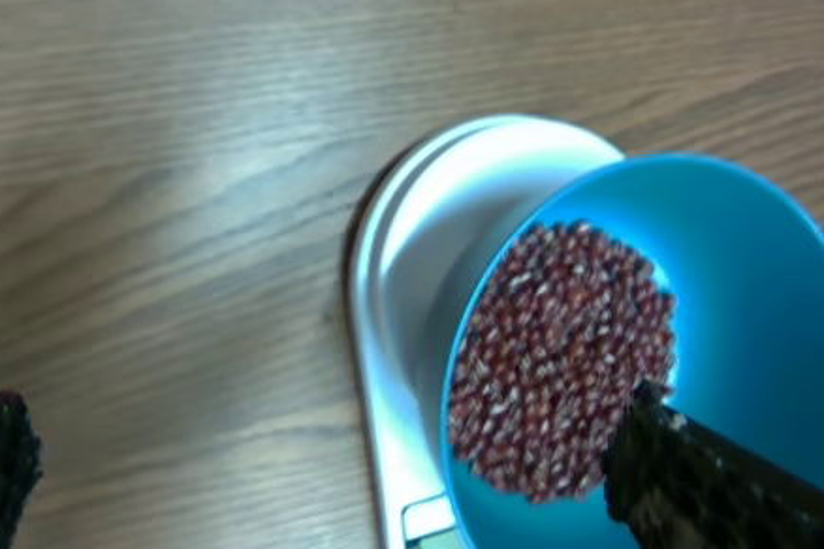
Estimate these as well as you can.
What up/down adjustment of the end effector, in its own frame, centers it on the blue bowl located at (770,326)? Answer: 0.073 meters down
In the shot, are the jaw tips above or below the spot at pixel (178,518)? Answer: Above
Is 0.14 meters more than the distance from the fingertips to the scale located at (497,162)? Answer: No
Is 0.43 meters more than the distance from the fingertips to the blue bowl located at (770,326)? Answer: Yes
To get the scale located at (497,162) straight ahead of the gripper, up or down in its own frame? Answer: Down
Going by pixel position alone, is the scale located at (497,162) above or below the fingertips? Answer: Above
